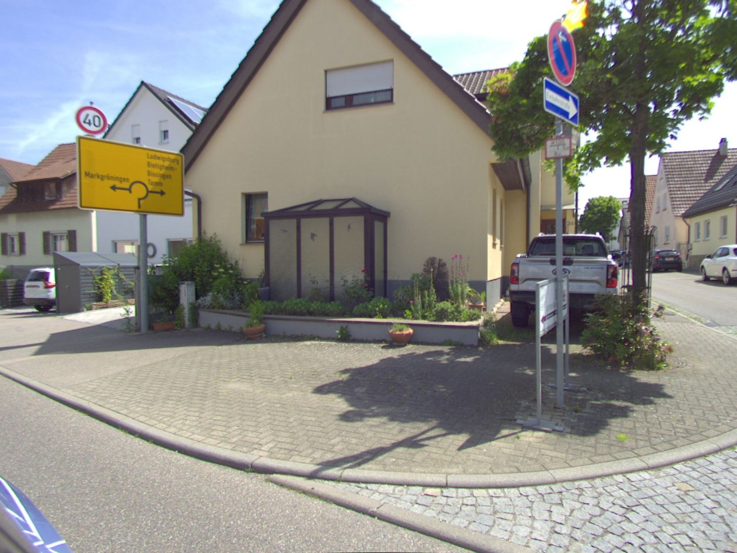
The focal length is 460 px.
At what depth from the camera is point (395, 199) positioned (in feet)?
34.4

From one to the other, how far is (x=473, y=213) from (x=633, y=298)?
370 cm

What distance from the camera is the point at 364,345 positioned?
7875mm

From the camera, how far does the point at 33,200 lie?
28.5 metres

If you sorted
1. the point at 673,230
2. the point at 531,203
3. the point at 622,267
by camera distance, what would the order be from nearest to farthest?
the point at 622,267 < the point at 531,203 < the point at 673,230

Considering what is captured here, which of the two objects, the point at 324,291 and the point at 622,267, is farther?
the point at 324,291

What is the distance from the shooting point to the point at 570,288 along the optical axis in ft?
16.3

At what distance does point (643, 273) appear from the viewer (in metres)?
6.13

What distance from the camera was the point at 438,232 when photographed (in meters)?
10.1

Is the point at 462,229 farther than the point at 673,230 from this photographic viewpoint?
No

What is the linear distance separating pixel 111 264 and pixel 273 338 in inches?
416

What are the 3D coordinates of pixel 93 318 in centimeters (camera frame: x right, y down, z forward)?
(-834, 123, 1426)

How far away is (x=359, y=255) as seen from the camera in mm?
10834

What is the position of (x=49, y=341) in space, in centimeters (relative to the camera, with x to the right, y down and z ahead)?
(-714, 142, 1055)

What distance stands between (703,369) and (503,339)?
111 inches

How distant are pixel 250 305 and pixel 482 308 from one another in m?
4.55

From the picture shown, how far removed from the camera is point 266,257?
38.4ft

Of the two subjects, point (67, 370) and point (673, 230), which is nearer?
point (67, 370)

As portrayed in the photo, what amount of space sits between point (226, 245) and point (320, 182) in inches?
122

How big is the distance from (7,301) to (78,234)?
19.2 ft

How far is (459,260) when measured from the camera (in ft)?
32.8

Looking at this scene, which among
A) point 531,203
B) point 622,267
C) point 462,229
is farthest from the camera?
point 531,203

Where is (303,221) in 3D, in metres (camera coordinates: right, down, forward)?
(-1.42, -1.18, 10.20)
